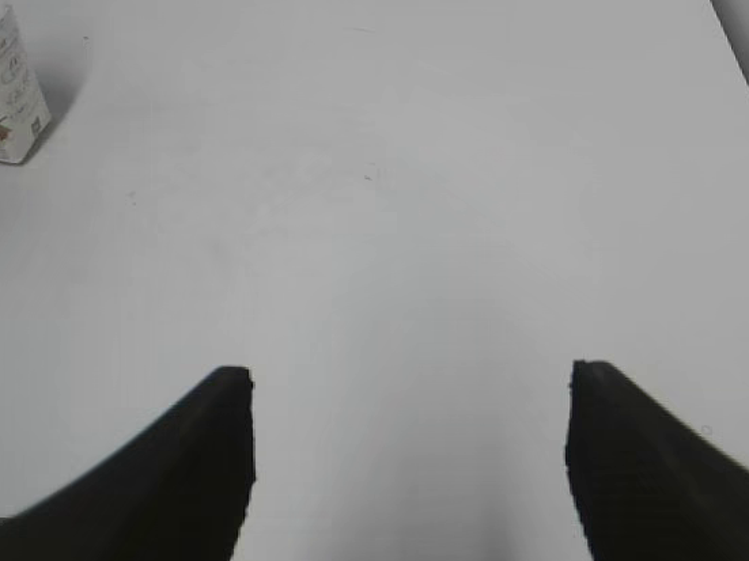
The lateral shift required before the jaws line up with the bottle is 241mm left.
